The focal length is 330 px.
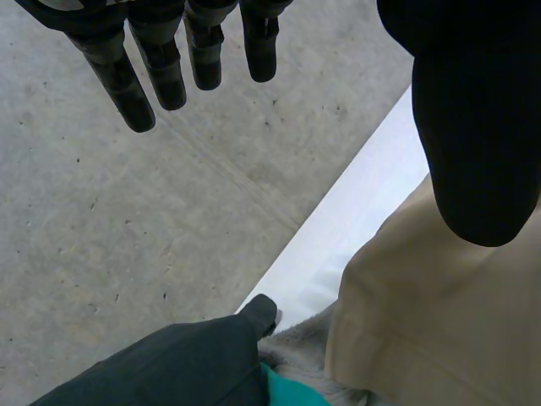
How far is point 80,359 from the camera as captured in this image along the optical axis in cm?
45.3

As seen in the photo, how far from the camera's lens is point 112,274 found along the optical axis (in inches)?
18.52

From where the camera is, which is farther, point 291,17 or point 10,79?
point 291,17

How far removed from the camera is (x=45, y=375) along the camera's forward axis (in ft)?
1.446

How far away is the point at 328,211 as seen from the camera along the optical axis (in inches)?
19.15

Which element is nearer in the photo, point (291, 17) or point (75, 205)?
point (75, 205)

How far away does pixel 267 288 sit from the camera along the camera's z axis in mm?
466

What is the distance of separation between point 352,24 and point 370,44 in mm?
48

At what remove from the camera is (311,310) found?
314 millimetres

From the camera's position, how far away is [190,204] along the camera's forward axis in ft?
1.660

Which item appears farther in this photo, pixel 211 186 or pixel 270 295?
pixel 211 186

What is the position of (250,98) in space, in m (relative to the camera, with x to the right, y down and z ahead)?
(-0.034, -0.175, 0.541)

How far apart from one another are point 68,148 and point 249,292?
33.8 cm

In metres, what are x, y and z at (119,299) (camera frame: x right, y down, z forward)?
(-0.217, 0.133, 0.471)

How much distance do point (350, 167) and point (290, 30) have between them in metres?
0.259

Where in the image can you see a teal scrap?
(292, 392)

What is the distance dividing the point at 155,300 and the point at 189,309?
0.052 metres

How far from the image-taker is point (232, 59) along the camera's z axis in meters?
0.537
